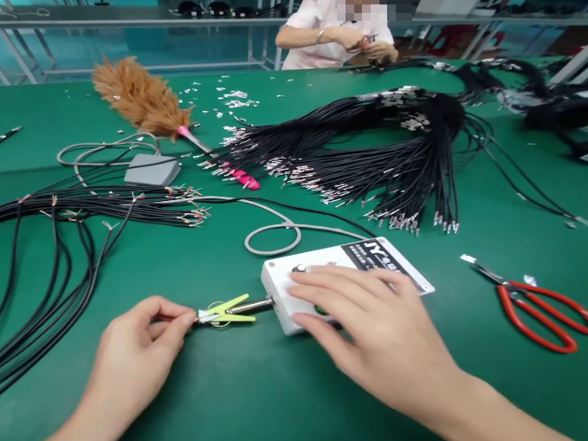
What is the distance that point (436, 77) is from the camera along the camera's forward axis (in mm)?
1052

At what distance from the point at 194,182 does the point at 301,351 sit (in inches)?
13.68

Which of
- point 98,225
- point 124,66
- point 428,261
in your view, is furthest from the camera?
point 124,66

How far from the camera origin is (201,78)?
2.694 feet

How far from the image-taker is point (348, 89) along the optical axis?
0.89 m

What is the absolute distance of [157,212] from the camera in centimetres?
38.3

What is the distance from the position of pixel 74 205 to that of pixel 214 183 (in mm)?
221

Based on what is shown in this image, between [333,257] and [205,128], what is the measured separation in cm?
49.1

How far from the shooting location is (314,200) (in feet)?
1.54

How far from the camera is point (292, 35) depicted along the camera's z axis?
872 mm

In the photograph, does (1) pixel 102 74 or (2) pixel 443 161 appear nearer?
(2) pixel 443 161

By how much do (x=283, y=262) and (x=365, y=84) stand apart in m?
0.96

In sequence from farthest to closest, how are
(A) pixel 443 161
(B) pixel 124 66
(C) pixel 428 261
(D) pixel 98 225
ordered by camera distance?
(B) pixel 124 66
(A) pixel 443 161
(C) pixel 428 261
(D) pixel 98 225

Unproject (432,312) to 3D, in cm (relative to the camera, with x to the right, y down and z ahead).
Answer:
(15.4, 13.7, 37.0)

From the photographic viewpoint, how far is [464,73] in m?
1.09

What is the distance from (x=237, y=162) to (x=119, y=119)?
378mm

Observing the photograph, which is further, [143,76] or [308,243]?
[143,76]

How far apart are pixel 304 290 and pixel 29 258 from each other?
1.157ft

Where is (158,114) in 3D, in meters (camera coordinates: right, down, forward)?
(-0.288, -0.301, 0.511)

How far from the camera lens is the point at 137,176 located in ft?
1.35

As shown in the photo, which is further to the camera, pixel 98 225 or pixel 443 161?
pixel 443 161

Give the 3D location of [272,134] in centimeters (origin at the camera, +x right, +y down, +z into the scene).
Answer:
(-4.4, -23.7, 54.1)

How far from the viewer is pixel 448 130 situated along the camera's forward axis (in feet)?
1.85
